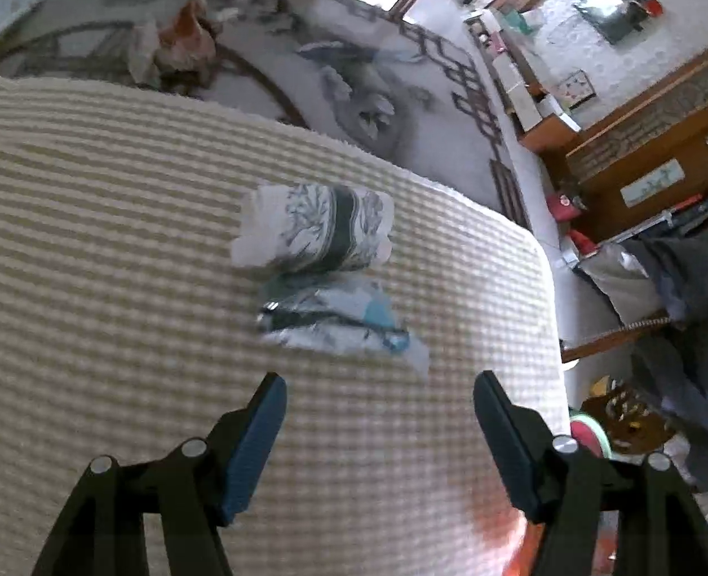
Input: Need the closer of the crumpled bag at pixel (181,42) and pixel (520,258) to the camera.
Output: crumpled bag at pixel (181,42)
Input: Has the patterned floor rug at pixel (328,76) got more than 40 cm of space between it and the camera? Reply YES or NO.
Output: NO
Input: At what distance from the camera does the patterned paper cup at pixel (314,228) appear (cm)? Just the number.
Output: 15.2
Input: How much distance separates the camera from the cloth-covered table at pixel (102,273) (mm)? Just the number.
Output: 150
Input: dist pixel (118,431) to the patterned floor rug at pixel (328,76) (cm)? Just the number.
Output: 32.2
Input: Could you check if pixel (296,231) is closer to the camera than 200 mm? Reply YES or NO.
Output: YES
